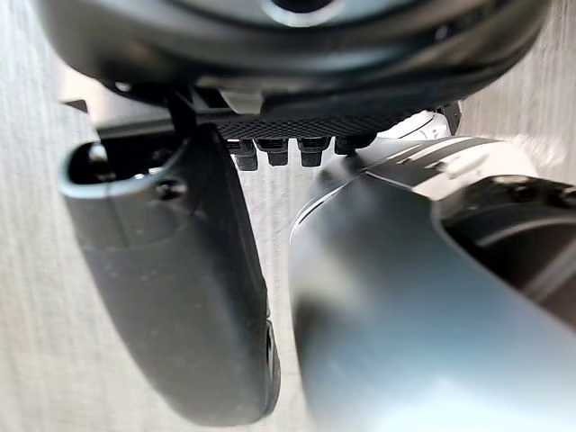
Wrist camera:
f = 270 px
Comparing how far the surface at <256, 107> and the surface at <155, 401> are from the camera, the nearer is the surface at <256, 107>.
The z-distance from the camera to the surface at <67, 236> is 69 cm.
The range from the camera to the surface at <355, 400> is 6 cm.
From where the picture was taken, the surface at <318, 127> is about 8 cm away.
